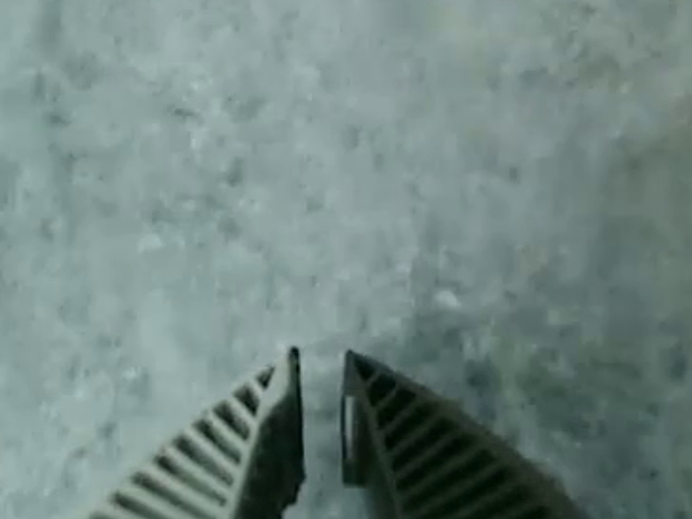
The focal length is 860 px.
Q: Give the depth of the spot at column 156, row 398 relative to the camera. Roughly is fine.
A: About 0.15m
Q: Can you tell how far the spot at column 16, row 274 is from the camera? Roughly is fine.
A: About 0.16m
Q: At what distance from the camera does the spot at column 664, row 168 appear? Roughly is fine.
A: About 0.16m
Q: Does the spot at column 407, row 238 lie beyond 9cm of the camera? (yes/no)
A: Yes
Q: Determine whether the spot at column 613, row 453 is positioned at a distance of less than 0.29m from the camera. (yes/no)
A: Yes
